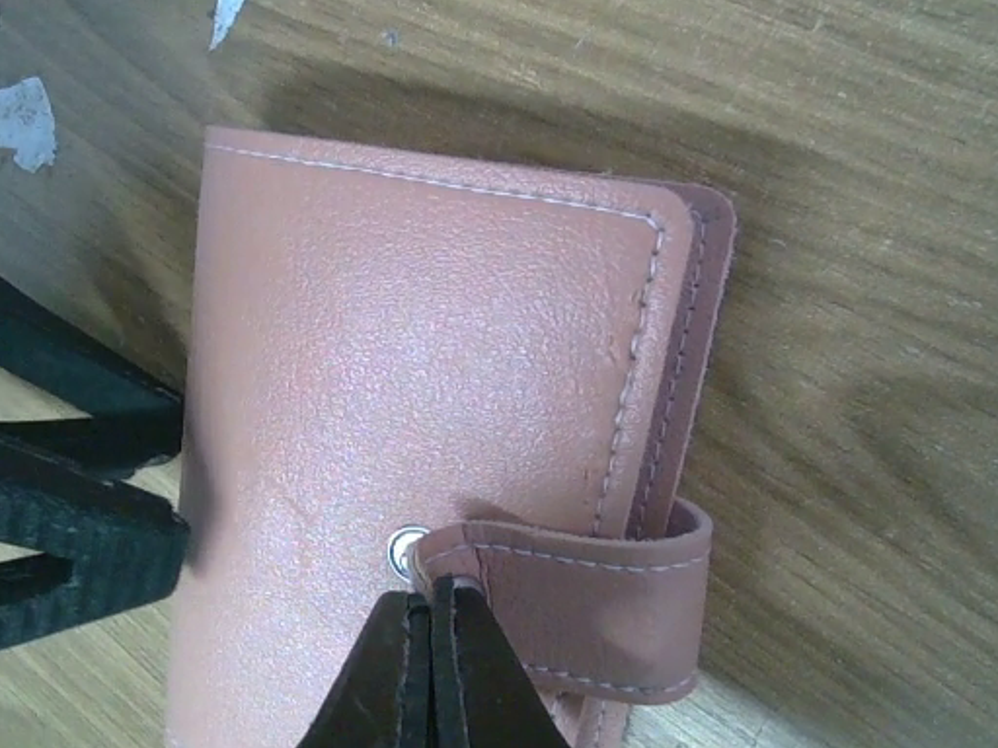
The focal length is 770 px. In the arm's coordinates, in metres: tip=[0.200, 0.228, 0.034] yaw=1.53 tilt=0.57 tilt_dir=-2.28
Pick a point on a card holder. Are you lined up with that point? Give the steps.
Card holder: at (449, 351)
Spot straight below the gripper: (506, 563)
Error right in the picture ≈ 0.001 m
Error up in the picture ≈ 0.035 m
Picture right, in the arm's axes = (cos(yaw), sin(yaw)) = (cos(1.53), sin(1.53)) = (0.041, 0.999)
Picture up, in the arm's axes = (-sin(yaw), cos(yaw)) = (-0.999, 0.041)
Move = error right × picture right + error up × picture up = 0.001 × (0.041, 0.999) + 0.035 × (-0.999, 0.041) = (-0.035, 0.002) m
Target = tip + move = (0.200, 0.228) + (-0.035, 0.002) = (0.165, 0.230) m
Distance to move = √((-0.035)² + 0.002²) = 0.035 m
Lined up (within 0.02 m)? 0.035 ≥ 0.02, so no
